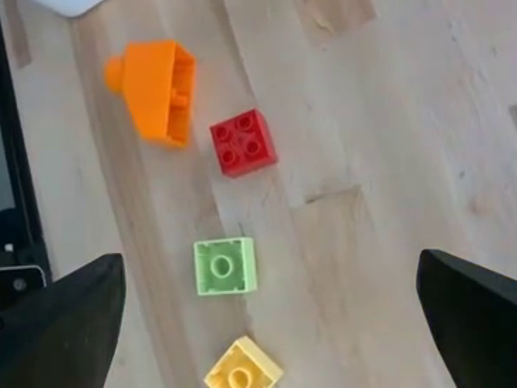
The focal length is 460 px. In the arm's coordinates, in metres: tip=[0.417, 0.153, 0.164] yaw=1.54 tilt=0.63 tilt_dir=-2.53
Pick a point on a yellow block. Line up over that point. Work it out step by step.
Yellow block: at (242, 377)
Spot straight below the gripper: (376, 266)
Error right in the image: about -0.073 m
Error up in the image: about -0.062 m
Image right, in the arm's axes = (cos(yaw), sin(yaw)) = (cos(1.54), sin(1.54)) = (0.031, 1.000)
Image up, in the arm's axes = (-sin(yaw), cos(yaw)) = (-1.000, 0.031)
Move = error right * image right + error up * image up = -0.073 * (0.031, 1.000) + (-0.062) * (-1.000, 0.031) = (0.060, -0.075) m
New position = tip + move = (0.417, 0.153) + (0.060, -0.075) = (0.477, 0.078) m
Distance to move = sqrt(0.060^2 + (-0.075)^2) = 0.096 m
Lined up before moving (within 0.02 m)? 0.096 >= 0.02, so no
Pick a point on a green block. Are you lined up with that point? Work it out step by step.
Green block: at (224, 264)
Spot straight below the gripper: (376, 266)
Error right in the image: about -0.085 m
Error up in the image: about 0.001 m
Image right, in the arm's axes = (cos(yaw), sin(yaw)) = (cos(1.54), sin(1.54)) = (0.031, 1.000)
Image up, in the arm's axes = (-sin(yaw), cos(yaw)) = (-1.000, 0.031)
Move = error right * image right + error up * image up = -0.085 * (0.031, 1.000) + 0.001 * (-1.000, 0.031) = (-0.004, -0.085) m
New position = tip + move = (0.417, 0.153) + (-0.004, -0.085) = (0.413, 0.068) m
Distance to move = sqrt((-0.004)^2 + (-0.085)^2) = 0.085 m
Lined up (within 0.02 m)? 0.085 >= 0.02, so no
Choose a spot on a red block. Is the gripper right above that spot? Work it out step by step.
Red block: at (242, 142)
Spot straight below the gripper: (376, 266)
Error right in the image: about -0.072 m
Error up in the image: about 0.074 m
Image right, in the arm's axes = (cos(yaw), sin(yaw)) = (cos(1.54), sin(1.54)) = (0.031, 1.000)
Image up, in the arm's axes = (-sin(yaw), cos(yaw)) = (-1.000, 0.031)
Move = error right * image right + error up * image up = -0.072 * (0.031, 1.000) + 0.074 * (-1.000, 0.031) = (-0.076, -0.070) m
New position = tip + move = (0.417, 0.153) + (-0.076, -0.070) = (0.341, 0.083) m
Distance to move = sqrt((-0.076)^2 + (-0.070)^2) = 0.103 m
Lined up (within 0.02 m)? 0.103 >= 0.02, so no
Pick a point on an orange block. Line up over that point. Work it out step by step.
Orange block: at (155, 87)
Spot straight below the gripper: (376, 266)
Error right in the image: about -0.124 m
Error up in the image: about 0.110 m
Image right, in the arm's axes = (cos(yaw), sin(yaw)) = (cos(1.54), sin(1.54)) = (0.031, 1.000)
Image up, in the arm's axes = (-sin(yaw), cos(yaw)) = (-1.000, 0.031)
Move = error right * image right + error up * image up = -0.124 * (0.031, 1.000) + 0.110 * (-1.000, 0.031) = (-0.114, -0.121) m
New position = tip + move = (0.417, 0.153) + (-0.114, -0.121) = (0.303, 0.032) m
Distance to move = sqrt((-0.114)^2 + (-0.121)^2) = 0.166 m
Lined up before moving (within 0.02 m)? 0.166 >= 0.02, so no
